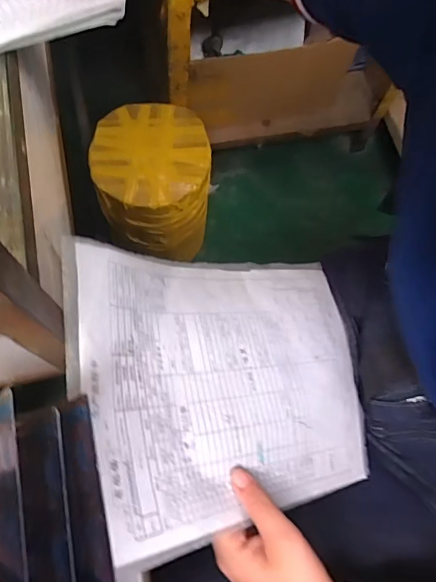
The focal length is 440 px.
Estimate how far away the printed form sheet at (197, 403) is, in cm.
37.8
